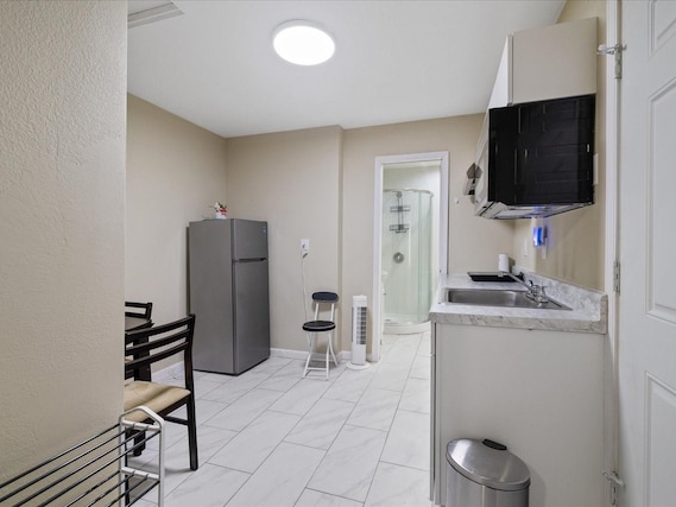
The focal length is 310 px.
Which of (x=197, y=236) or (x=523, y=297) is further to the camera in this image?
(x=197, y=236)

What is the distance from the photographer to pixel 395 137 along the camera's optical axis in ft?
11.1

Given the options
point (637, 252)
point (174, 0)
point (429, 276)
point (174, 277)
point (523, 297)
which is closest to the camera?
point (637, 252)

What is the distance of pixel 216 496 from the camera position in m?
1.60

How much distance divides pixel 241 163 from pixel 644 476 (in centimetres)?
404

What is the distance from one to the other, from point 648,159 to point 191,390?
2287 mm

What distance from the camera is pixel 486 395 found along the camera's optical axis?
135 cm

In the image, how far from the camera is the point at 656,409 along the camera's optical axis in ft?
2.98

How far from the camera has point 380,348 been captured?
145 inches

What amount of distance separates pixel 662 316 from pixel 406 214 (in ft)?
13.4

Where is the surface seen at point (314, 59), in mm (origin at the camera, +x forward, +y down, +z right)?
(2121, -1298, -154)

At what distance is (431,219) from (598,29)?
12.0 ft

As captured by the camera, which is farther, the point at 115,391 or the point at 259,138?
the point at 259,138

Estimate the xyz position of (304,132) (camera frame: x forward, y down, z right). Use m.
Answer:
(3.56, -1.36, -0.36)

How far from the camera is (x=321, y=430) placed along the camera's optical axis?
2.15 metres

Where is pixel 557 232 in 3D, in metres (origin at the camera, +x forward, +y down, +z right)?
(1.81, -0.13, 1.31)

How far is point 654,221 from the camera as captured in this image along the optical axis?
92 cm

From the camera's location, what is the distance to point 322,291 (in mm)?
3487

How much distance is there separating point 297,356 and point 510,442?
2597mm

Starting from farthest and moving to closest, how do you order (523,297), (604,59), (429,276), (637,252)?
(429,276) → (523,297) → (604,59) → (637,252)

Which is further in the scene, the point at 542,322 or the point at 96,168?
the point at 542,322

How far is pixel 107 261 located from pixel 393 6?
188 cm

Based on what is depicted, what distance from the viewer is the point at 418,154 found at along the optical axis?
10.8 feet
